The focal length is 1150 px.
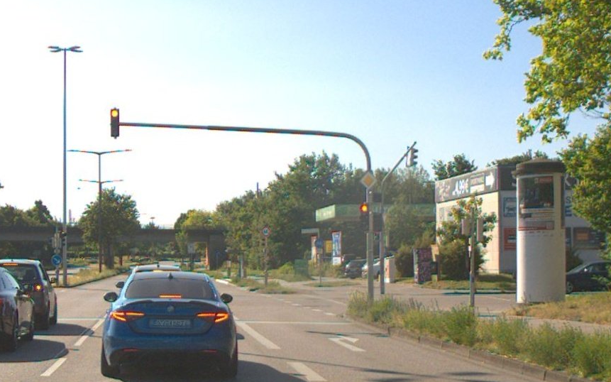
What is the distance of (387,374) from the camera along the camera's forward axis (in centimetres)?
1680

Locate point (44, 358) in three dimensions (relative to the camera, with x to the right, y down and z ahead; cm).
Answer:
(-422, 258, 1814)

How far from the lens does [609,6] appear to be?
74.2 ft

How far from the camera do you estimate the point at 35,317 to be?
74.5 feet

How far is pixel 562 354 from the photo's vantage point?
1738cm

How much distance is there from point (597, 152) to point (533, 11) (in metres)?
5.32

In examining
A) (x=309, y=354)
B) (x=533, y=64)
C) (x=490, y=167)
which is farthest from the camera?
(x=490, y=167)

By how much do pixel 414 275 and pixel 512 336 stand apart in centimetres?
5446

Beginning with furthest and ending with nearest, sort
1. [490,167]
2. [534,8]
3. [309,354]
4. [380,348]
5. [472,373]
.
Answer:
[490,167] → [534,8] → [380,348] → [309,354] → [472,373]

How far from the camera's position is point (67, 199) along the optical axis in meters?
71.1

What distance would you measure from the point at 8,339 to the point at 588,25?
478 inches

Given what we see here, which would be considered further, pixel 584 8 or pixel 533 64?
pixel 533 64

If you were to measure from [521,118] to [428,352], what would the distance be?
7.08m

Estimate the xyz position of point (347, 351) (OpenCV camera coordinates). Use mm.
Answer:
(770, 2823, 21200)

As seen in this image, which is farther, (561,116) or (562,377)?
(561,116)

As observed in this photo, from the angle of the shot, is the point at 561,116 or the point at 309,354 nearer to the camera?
the point at 309,354

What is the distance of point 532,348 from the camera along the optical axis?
17.9 metres

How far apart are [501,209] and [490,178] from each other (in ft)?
7.24

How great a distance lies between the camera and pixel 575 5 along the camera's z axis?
76.5 feet

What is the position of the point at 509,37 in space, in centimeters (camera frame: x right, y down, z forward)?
(414, -297, 2426)

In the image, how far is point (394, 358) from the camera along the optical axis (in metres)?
19.6

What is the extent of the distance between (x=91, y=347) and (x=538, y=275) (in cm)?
1699

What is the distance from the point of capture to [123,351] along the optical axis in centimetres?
1499
